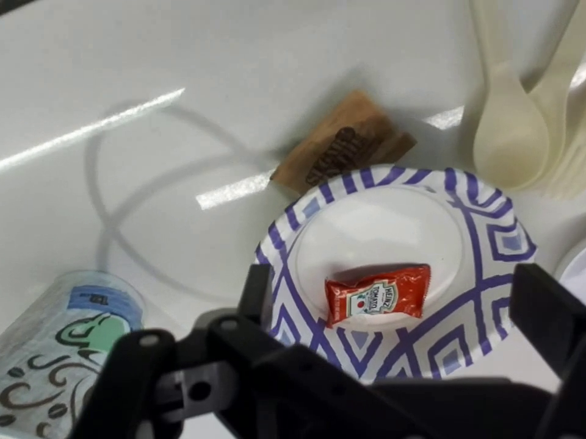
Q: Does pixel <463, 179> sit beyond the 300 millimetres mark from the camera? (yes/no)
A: No.
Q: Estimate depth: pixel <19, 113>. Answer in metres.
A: It's 0.229 metres away.
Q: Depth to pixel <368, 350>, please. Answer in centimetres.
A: Roughly 29.1 centimetres.
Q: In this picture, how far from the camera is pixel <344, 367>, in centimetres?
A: Roughly 27.9 centimetres.
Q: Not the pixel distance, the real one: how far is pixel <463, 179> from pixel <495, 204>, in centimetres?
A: I'd say 2.4 centimetres.
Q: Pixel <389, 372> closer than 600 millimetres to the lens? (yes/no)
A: Yes.
